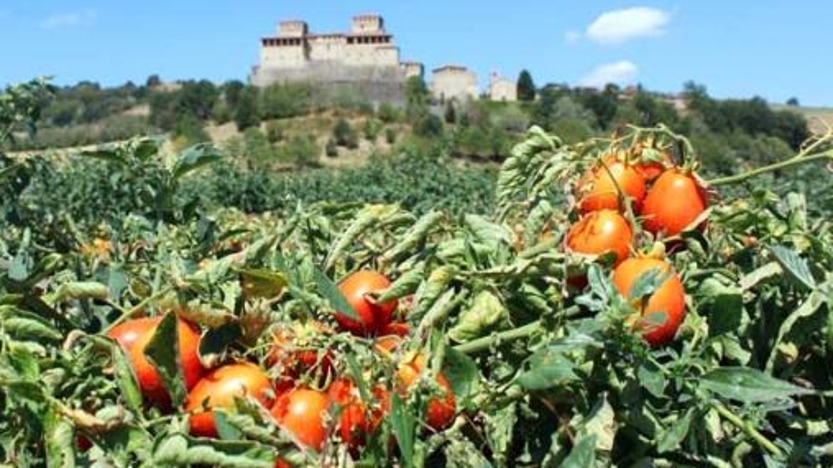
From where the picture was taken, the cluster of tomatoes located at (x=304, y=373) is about 94.5cm away.
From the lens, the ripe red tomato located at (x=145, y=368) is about 90.7cm away.
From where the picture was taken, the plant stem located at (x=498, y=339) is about 92.5cm away.
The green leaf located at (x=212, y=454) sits 83.5cm from the camera.
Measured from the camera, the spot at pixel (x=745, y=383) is 87.7cm away.
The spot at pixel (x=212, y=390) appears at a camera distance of 90.7cm.
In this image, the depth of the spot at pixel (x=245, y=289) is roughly 98.0cm.
